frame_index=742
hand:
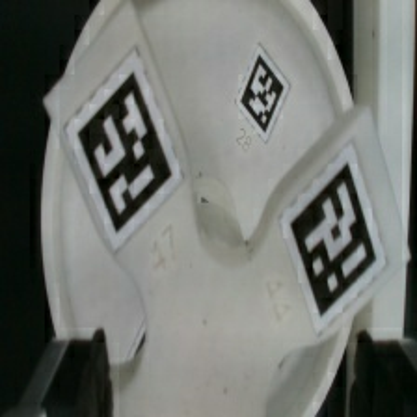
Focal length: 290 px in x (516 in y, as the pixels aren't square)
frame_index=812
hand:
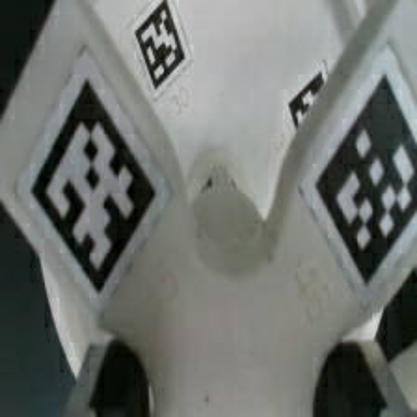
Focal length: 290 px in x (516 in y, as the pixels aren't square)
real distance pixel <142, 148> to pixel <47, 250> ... 2.5 centimetres
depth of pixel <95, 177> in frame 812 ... 6.3 centimetres
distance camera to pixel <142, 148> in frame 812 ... 6.2 centimetres
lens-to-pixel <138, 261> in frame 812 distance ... 6.7 centimetres
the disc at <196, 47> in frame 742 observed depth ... 18.5 centimetres
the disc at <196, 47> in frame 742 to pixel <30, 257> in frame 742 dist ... 13.6 centimetres
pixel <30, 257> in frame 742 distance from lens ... 19.8 centimetres
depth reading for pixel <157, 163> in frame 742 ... 8.5 centimetres
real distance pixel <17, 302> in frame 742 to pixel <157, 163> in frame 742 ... 17.1 centimetres
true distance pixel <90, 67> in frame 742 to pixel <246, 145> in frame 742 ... 12.5 centimetres
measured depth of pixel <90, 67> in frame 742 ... 8.2 centimetres
